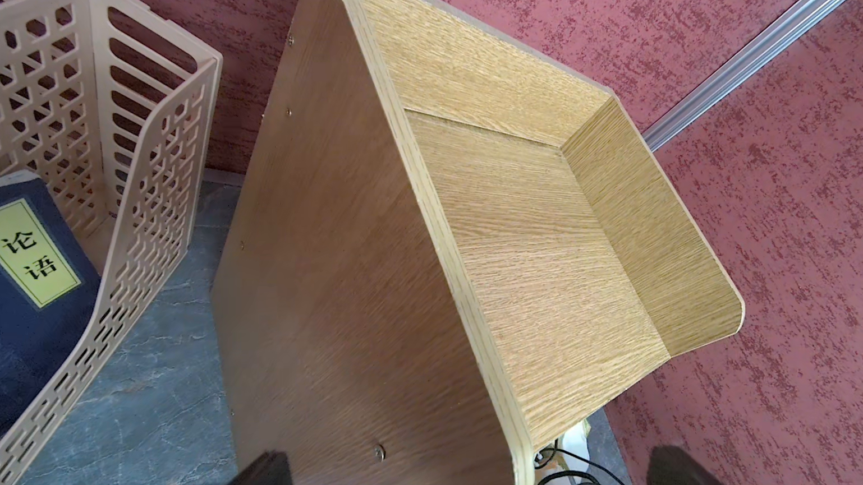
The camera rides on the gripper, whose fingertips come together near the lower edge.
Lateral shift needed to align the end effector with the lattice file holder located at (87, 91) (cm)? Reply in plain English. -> The side-to-side move that centers the gripper on the lattice file holder located at (87, 91) is 30.0 cm to the left.
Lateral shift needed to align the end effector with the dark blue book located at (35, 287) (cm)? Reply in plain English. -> The side-to-side move that centers the gripper on the dark blue book located at (35, 287) is 34.0 cm to the left.
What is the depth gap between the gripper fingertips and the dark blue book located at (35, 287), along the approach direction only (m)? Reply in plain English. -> Along where the gripper points, the separation between its tips and the dark blue book located at (35, 287) is 0.189 m.
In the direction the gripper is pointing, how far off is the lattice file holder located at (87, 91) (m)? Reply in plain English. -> The forward offset of the lattice file holder located at (87, 91) from the gripper's fingertips along the gripper's axis is 0.255 m.
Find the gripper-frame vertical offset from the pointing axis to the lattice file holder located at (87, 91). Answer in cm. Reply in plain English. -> The gripper's vertical error to the lattice file holder located at (87, 91), expressed in its own frame, is 6.1 cm up.
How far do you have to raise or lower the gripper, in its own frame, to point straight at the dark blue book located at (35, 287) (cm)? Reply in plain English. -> The gripper's vertical error to the dark blue book located at (35, 287), expressed in its own frame, is 6.7 cm down.
